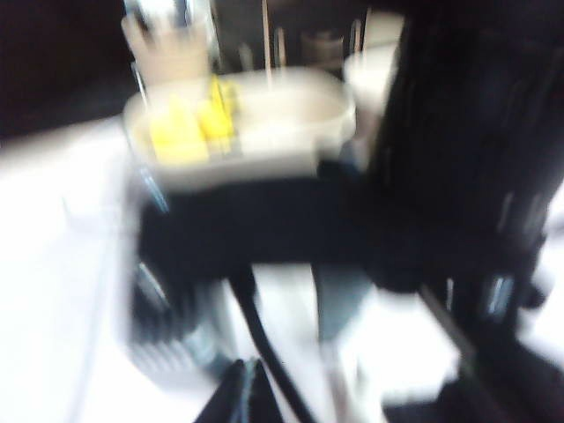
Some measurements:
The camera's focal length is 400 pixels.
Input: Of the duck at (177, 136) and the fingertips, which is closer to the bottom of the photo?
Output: The fingertips.
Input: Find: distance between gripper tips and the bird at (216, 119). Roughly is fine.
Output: 27 cm.
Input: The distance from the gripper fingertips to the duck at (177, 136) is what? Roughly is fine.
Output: 24 cm.
